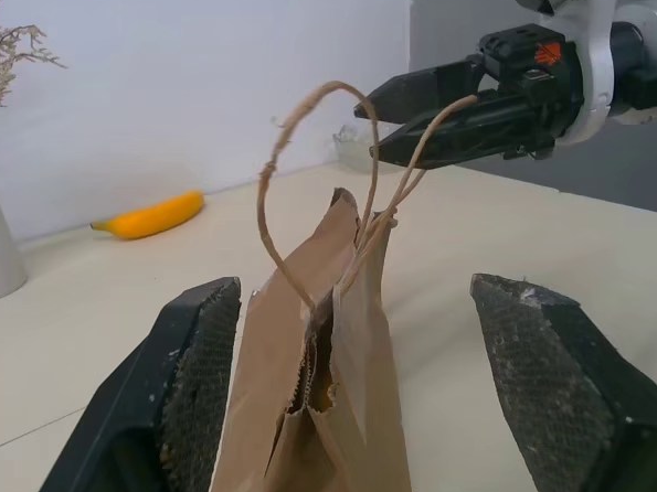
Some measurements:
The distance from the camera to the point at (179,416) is 6.3 cm.
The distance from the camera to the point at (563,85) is 20.3 cm.
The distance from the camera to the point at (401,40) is 85.9 cm.
